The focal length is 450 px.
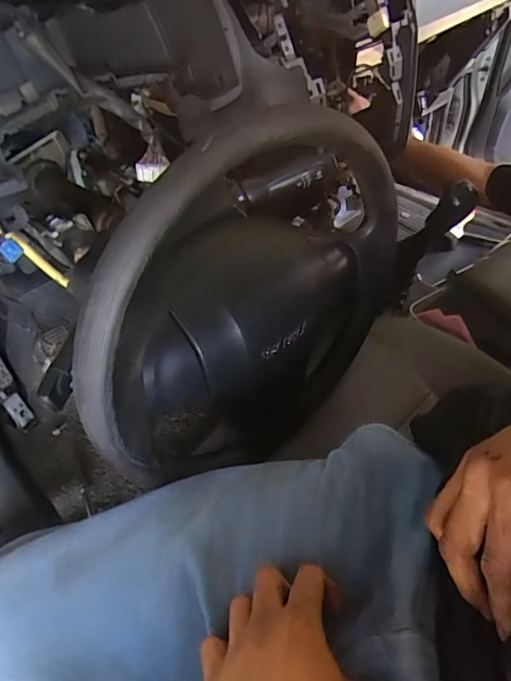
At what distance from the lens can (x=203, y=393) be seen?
411mm

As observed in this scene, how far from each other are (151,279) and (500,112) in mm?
1262

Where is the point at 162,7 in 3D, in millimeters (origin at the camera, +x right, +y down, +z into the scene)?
(-116, -412, 561)

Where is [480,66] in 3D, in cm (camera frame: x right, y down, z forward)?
(58.7, -71.3, 118.1)

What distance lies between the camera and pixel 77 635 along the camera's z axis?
13.28 inches

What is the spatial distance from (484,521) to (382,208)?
30.2 cm

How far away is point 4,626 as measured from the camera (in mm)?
343

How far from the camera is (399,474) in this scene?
388mm

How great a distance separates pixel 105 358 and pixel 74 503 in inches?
23.67

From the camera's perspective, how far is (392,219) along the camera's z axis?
47.2 cm

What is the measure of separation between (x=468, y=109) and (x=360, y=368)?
40.58 inches

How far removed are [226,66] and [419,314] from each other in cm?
42.3

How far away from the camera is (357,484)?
1.251ft

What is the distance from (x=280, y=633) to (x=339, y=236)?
372 millimetres

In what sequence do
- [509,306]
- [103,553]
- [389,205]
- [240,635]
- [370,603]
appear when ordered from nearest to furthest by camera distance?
[240,635] → [370,603] → [103,553] → [389,205] → [509,306]

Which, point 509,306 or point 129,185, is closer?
point 129,185

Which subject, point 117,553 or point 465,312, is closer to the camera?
point 117,553

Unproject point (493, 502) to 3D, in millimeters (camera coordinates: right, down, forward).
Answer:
(141, 96, 268)

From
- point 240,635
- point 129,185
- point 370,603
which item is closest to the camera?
point 240,635

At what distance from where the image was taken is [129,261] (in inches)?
11.21

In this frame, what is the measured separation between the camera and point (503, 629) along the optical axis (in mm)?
270

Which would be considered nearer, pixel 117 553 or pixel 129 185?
pixel 117 553

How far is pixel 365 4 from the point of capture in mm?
657
